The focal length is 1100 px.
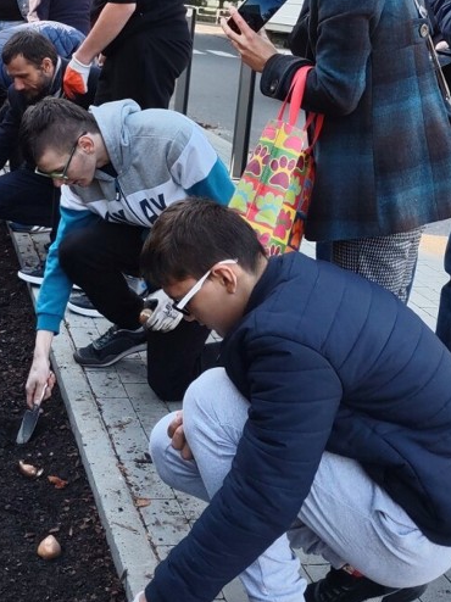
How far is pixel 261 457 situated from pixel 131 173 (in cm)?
172

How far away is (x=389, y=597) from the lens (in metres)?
2.87

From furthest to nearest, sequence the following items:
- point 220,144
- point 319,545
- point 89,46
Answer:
point 220,144 > point 89,46 > point 319,545

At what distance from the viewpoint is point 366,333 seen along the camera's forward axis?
230 centimetres

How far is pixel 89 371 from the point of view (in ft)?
14.4

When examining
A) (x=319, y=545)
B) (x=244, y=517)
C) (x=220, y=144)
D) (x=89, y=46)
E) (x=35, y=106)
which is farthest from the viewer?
(x=220, y=144)

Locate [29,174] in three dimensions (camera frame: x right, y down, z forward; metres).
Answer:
(-0.91, -0.59, 5.07)

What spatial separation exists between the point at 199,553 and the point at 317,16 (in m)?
1.45

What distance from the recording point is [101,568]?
3157 mm

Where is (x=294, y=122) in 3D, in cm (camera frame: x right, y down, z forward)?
(19, -48, 292)

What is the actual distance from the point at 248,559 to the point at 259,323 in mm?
481

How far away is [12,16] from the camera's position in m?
8.93

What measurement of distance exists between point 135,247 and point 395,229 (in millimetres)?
1302

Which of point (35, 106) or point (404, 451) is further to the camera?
point (35, 106)

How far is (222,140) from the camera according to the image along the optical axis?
1038cm

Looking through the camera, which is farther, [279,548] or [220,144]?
[220,144]

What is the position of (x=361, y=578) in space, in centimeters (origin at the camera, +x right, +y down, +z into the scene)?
(33, 67, 282)

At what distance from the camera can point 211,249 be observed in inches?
91.4

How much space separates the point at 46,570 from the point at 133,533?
0.26 meters

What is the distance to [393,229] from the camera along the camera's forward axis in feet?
9.77

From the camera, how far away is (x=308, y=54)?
306 cm

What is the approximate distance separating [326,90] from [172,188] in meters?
1.03

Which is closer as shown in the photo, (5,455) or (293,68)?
(293,68)
